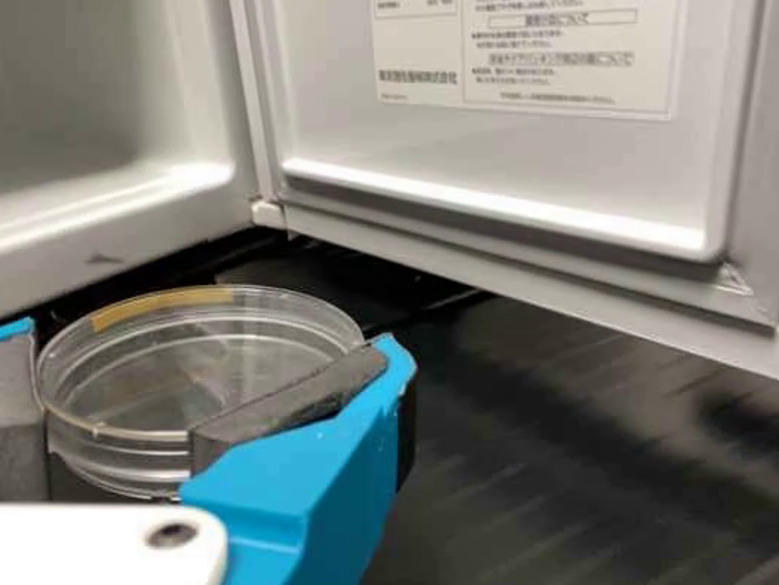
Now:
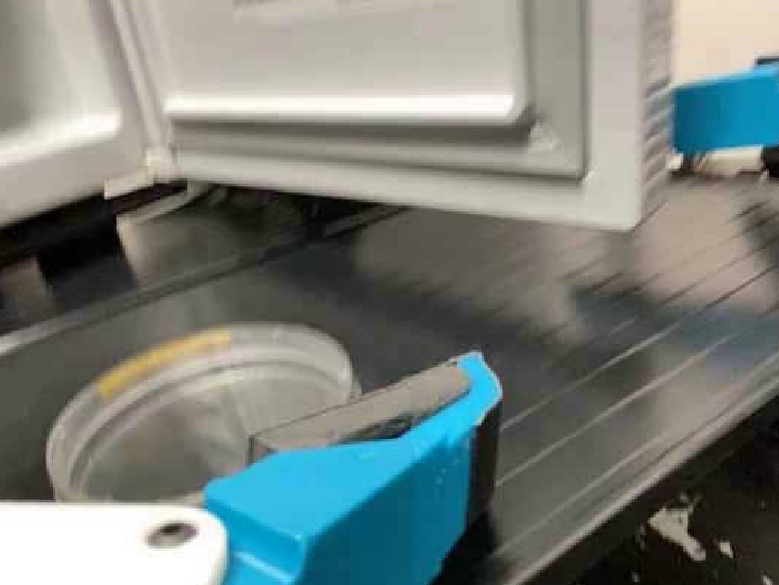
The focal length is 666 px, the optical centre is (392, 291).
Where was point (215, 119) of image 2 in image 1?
[338, 186]
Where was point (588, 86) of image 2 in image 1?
out of view
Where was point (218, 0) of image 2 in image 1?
[360, 73]
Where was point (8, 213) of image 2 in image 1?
[118, 261]
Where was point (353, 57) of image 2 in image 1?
[509, 155]
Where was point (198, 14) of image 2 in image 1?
[334, 81]
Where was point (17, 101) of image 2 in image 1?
[127, 142]
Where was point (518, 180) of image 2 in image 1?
[691, 315]
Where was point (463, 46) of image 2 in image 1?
[647, 169]
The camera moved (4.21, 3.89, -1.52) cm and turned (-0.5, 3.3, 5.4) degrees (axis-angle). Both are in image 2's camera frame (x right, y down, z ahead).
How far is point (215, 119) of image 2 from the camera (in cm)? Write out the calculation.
Match in image 1: (338, 186)
Lens distortion: small
With the camera's turn undone = (338, 186) rotated by (0.5, -3.3, -5.4) degrees = (289, 187)
Disparity in x = 289 − 215 = 74 px
Pixels from centre = 289 − 392 = -103 px
Depth = (focal length × move right − pixels from centre × move ahead) ÷ disparity = (666 × 4.21 − (-103) × (-1.52)) ÷ 74 = (2803.86 − 156.56) ÷ 74 = 2647.3 ÷ 74 = 35.8 cm
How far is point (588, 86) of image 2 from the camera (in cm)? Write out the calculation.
Match in image 1: out of view, so can't triangulate
Depth by eye ≈ 21.7 cm
